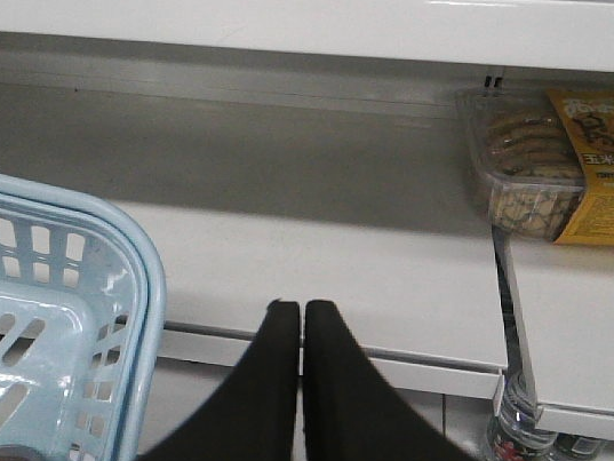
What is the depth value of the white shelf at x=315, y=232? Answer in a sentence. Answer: Looking through the camera, the white shelf at x=315, y=232 is about 0.553 m away.
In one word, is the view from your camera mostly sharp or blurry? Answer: Sharp
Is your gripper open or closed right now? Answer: It looks closed
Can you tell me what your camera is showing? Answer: I see mostly empty white shelves with packaged food in clear plastic at the upper right, part of a light blue plastic basket on the left, and a dark gripper at the bottom.
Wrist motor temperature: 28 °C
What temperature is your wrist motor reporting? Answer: 28 °C
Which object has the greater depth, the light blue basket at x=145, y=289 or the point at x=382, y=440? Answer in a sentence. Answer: Ranking the light blue basket at x=145, y=289 and the point at x=382, y=440 by depth, the farther comes out as the light blue basket at x=145, y=289.
